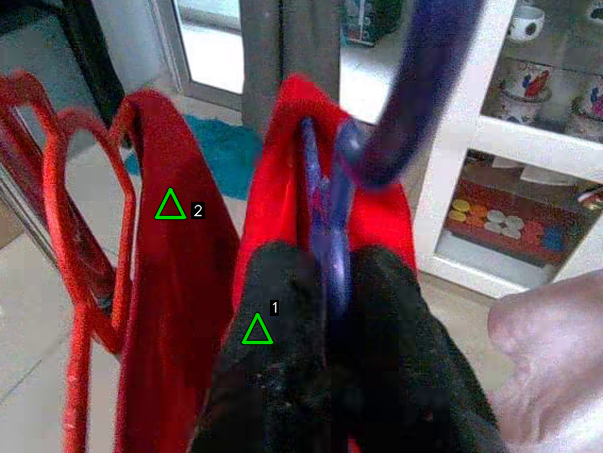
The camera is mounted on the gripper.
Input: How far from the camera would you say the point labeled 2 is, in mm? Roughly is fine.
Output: 195 mm
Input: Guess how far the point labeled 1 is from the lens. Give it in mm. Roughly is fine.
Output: 65 mm
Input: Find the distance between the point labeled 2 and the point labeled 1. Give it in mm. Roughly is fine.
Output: 143 mm
